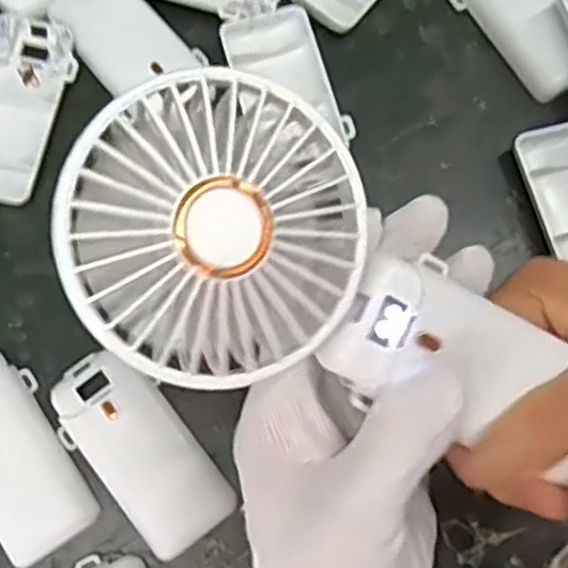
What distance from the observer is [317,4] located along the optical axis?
402 millimetres

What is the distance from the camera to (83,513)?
1.127 feet

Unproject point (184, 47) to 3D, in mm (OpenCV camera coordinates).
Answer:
(-51, -121, 397)

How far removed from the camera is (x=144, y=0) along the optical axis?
398 mm

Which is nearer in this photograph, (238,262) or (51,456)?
(238,262)

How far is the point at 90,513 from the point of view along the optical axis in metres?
0.34

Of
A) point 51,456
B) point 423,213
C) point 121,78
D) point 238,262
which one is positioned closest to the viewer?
point 238,262

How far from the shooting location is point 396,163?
39.7 centimetres

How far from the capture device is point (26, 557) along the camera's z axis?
0.34 meters

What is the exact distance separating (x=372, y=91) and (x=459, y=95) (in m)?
0.04

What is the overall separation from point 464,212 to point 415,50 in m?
0.09

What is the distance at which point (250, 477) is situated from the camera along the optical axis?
0.26 meters

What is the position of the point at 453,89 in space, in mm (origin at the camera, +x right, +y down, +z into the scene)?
(86, -99, 408)

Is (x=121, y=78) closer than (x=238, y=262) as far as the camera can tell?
No

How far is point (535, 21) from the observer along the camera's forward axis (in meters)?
0.40

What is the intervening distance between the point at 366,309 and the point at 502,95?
22.0 centimetres

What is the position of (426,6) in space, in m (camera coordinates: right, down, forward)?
(0.075, -0.146, 0.421)

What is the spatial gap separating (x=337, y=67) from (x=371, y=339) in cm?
21.1

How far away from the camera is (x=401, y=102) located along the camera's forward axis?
1.328 feet

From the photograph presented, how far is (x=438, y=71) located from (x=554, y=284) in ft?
0.60

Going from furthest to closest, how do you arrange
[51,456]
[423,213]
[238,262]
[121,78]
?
[121,78], [51,456], [423,213], [238,262]
